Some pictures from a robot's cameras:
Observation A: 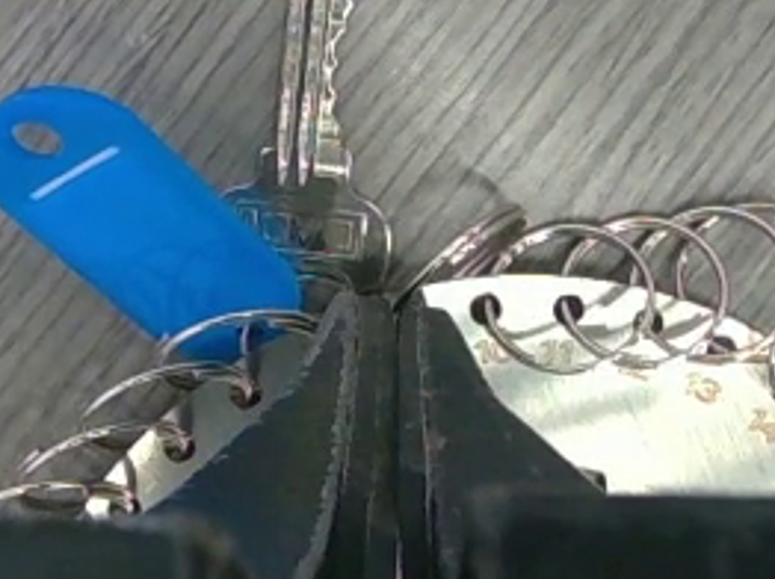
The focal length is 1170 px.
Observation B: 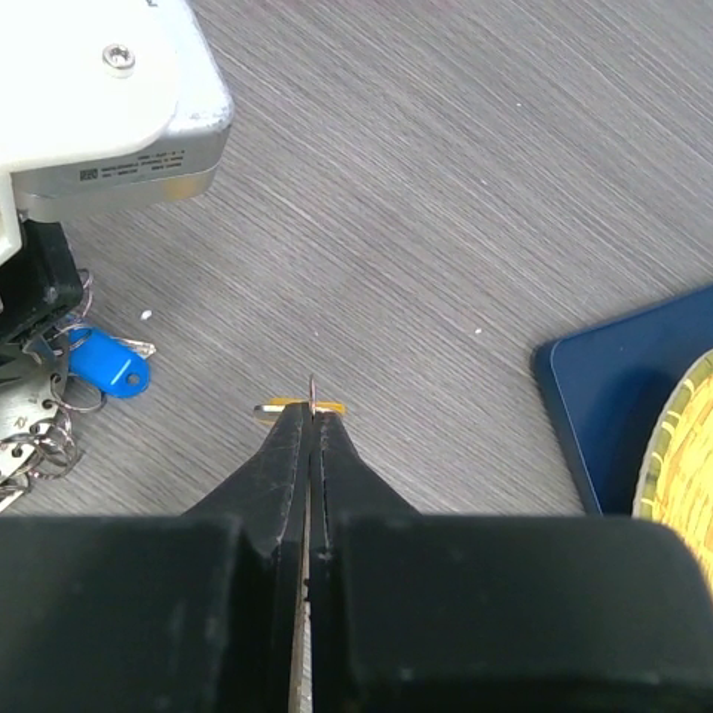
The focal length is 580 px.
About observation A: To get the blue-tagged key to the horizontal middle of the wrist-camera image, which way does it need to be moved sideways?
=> Right
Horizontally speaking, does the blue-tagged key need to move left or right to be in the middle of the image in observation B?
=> Right
